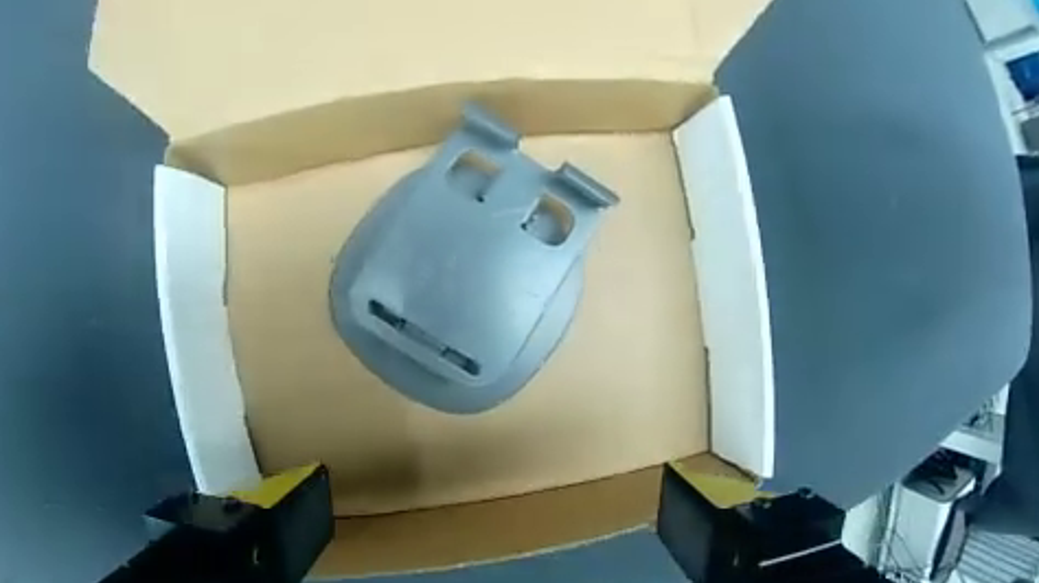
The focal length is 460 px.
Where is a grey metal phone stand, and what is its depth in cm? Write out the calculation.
Position in the image: (457, 286)
Edge pixels: (394, 386), (533, 160)
Size in pixels = √((533 − 394)² + (386 − 160)²) = 265 px
Physical size ≈ 9.8 cm
Distance = focal length × physical size ÷ size in pixels = 460 × 9.8 ÷ 265 = 17.0 cm
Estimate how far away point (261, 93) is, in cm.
12.2
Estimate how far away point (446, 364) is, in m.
0.165
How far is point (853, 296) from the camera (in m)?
0.190
